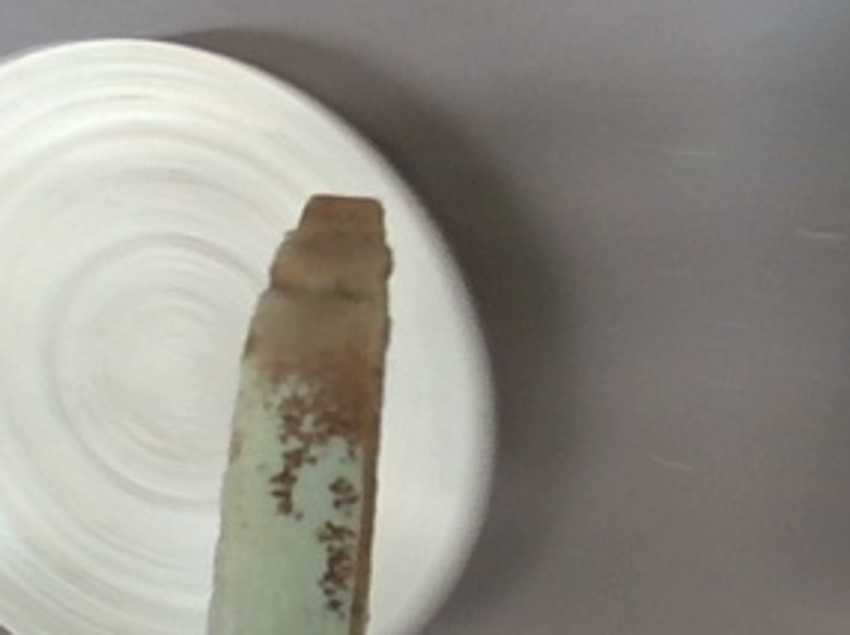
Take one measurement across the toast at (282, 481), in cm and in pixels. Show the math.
Real size ~ 1.7 cm
Endpoints: (226, 477), (375, 488)
Size in pixels = sqrt((375 - 226)**2 + (488 - 477)**2) = 149 px
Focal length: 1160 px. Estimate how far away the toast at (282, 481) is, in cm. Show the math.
Distance from the camera = focal length * real size / size in pixels = 1160 * 1.7 / 149 = 13.2 cm
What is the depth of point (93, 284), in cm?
51.9
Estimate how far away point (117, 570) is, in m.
0.555
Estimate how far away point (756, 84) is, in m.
0.424
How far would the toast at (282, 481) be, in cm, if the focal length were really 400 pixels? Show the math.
Distance from the camera = focal length * real size / size in pixels = 400 * 1.7 / 149 = 4.6 cm
